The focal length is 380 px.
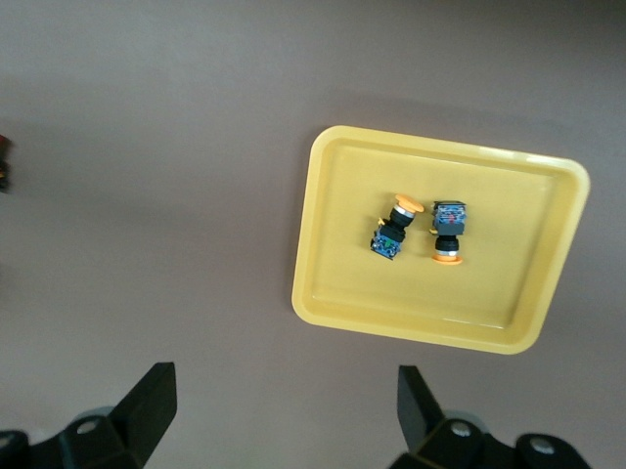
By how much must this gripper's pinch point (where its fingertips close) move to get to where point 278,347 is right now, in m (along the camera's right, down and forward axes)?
(-0.044, 0.105, 0.396)

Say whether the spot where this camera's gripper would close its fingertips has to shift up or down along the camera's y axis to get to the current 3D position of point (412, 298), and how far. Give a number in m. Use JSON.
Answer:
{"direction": "down", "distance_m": 0.027}

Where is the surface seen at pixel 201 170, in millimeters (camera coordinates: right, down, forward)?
(-149, -86, 497)

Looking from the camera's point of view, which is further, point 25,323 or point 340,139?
point 25,323

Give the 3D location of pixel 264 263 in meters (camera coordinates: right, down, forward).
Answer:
(-0.071, 0.038, 0.526)

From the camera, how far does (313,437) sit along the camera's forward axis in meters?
0.599

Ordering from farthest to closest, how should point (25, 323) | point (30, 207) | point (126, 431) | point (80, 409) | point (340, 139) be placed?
point (80, 409), point (25, 323), point (30, 207), point (340, 139), point (126, 431)

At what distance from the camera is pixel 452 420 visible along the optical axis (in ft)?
0.358

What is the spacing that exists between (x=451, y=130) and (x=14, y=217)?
60.8cm

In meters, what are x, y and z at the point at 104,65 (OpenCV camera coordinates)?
(-0.265, -0.213, 0.469)

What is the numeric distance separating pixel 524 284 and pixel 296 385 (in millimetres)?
357

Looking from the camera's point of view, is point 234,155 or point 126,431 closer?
point 126,431

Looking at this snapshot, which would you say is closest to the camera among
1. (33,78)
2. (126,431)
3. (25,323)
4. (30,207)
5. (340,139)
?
(126,431)

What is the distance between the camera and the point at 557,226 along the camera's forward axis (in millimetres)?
469

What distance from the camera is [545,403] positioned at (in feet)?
1.811

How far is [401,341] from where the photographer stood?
1.780 feet

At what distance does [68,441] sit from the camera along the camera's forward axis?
10.1 centimetres

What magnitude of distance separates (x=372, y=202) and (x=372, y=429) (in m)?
0.358

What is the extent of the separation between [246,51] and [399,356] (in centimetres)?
45.7

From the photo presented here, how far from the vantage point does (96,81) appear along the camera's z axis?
1.559 feet

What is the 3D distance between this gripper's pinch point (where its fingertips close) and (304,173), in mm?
353

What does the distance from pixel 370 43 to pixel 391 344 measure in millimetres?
399

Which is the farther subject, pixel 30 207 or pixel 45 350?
pixel 45 350

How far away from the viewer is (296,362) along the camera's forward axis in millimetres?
564

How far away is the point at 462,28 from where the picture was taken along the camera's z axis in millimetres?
429

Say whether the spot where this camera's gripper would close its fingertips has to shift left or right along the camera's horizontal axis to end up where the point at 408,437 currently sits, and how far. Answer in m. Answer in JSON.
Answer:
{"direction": "right", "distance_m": 0.043}

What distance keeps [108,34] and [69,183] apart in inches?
7.90
